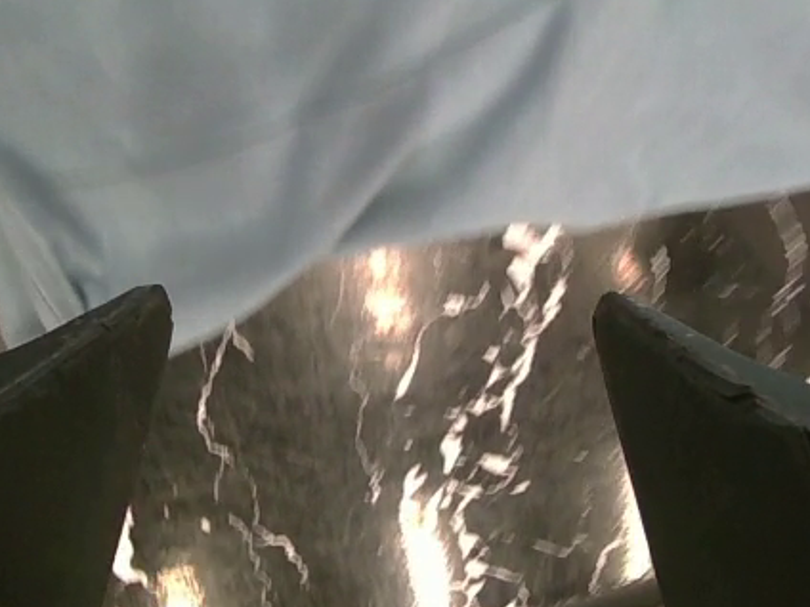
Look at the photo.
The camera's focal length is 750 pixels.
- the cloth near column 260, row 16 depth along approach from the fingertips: 10 cm
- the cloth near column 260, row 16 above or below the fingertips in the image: above
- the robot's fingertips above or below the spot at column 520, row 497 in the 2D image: above
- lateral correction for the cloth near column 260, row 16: left
